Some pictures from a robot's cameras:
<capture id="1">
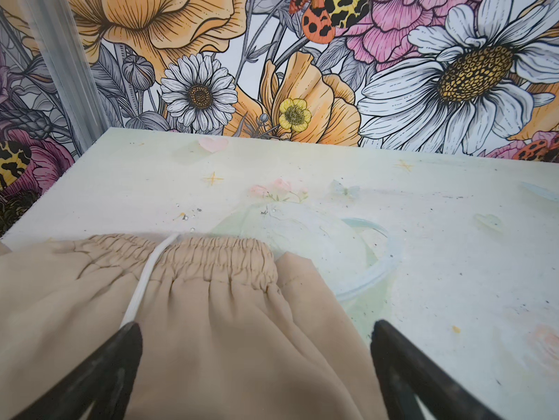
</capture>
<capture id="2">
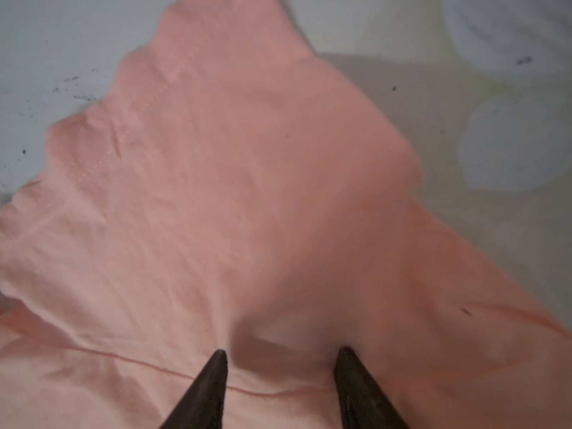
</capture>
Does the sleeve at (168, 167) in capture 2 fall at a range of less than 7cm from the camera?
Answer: nope
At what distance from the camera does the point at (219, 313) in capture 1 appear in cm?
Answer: 15.2cm
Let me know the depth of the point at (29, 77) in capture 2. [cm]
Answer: 13.3cm
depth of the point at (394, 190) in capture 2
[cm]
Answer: 9.1cm
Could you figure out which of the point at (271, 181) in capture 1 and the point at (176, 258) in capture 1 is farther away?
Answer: the point at (271, 181) in capture 1
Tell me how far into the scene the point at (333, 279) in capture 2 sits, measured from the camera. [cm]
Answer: 9.4cm
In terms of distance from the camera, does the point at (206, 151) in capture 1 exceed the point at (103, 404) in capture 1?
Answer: yep
